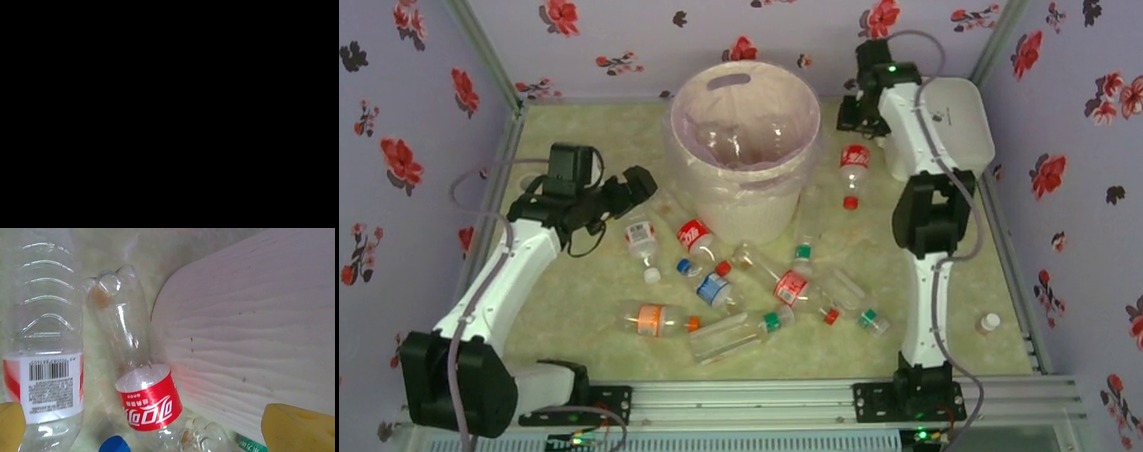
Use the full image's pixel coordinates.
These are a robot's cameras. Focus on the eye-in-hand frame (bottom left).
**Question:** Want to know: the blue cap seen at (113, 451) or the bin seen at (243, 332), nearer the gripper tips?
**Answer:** the bin

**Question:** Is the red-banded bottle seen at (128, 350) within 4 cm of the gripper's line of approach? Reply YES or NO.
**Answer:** NO

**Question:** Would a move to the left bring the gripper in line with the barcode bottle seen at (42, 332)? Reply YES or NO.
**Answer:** YES

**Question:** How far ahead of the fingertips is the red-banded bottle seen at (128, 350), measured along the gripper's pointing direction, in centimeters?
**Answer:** 16.3 cm

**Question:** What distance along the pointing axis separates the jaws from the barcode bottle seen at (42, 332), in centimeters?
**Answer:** 8.3 cm

